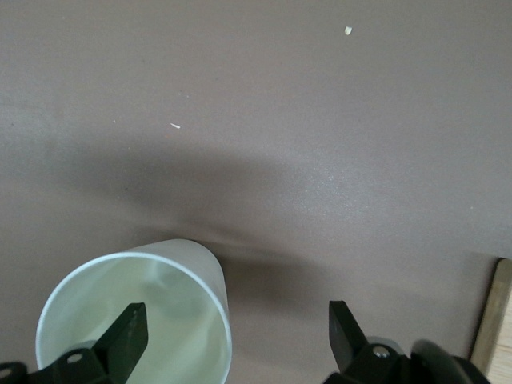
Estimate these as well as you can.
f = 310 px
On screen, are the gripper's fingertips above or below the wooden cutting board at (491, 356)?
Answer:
above
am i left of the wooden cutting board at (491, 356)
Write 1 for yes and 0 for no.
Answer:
1
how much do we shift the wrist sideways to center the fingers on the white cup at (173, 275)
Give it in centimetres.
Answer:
4.4 cm to the left
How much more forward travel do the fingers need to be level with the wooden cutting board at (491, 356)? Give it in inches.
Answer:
around 0.9 in
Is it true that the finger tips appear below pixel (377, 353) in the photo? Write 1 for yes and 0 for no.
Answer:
0
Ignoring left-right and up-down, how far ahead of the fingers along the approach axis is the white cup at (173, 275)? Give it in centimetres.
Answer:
around 3.7 cm
